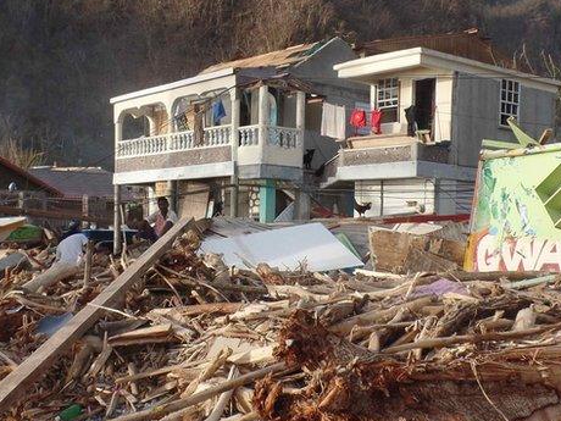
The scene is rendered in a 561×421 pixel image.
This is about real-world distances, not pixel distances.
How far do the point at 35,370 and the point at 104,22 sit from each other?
48795 mm

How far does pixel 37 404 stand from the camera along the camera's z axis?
5456mm

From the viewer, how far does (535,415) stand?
13.8 feet

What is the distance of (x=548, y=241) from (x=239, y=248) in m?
3.34

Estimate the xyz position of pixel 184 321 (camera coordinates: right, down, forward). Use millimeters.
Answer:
(-618, 716, 5843)

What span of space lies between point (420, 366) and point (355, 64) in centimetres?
2229

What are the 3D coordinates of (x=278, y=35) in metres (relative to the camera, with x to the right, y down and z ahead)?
(-0.10, -9.53, 48.70)

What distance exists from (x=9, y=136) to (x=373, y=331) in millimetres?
42771

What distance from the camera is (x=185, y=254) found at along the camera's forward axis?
6.97 meters

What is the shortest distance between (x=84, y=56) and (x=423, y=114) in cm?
2939

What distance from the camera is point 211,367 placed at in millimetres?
4930

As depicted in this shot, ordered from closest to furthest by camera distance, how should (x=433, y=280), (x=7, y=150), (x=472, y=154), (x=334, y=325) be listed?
(x=334, y=325) < (x=433, y=280) < (x=472, y=154) < (x=7, y=150)

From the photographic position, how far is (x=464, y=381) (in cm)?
415

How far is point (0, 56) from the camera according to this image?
158ft

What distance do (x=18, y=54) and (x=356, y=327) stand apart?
4698 centimetres

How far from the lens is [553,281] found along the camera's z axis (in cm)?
671

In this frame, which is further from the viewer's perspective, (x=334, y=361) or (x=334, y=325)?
(x=334, y=325)

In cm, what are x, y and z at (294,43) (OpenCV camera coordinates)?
(77, -911, 4858)

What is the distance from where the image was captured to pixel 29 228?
14.7m

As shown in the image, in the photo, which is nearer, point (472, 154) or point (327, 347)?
point (327, 347)

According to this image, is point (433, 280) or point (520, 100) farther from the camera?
point (520, 100)

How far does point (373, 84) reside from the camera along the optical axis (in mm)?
26287

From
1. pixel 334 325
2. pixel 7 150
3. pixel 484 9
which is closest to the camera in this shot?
pixel 334 325
